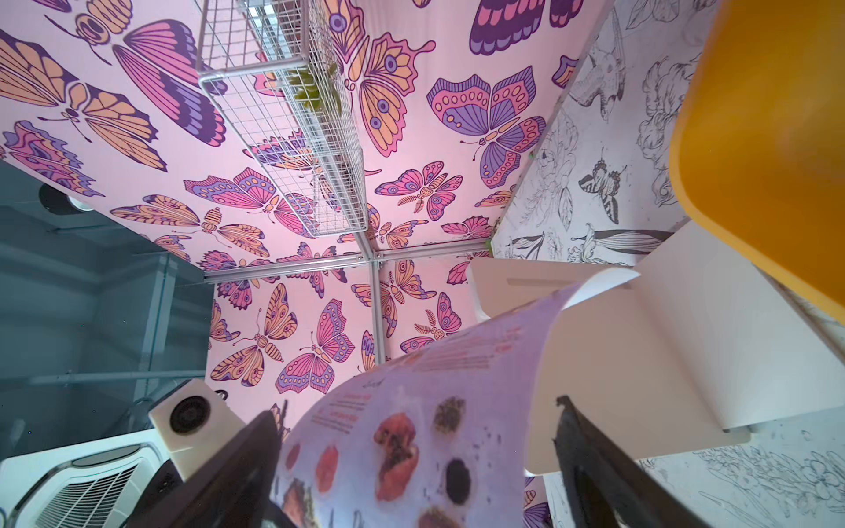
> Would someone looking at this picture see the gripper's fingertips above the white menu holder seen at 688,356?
No
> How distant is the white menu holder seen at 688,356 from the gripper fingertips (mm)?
About 310 mm
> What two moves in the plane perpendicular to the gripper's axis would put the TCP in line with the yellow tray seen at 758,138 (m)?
Right 0.230 m, up 0.066 m
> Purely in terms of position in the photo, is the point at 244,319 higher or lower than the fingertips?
Higher
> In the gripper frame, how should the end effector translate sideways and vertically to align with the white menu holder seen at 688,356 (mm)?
Right 250 mm, down 110 mm
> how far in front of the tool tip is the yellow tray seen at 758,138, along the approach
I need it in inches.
About 6.0 in
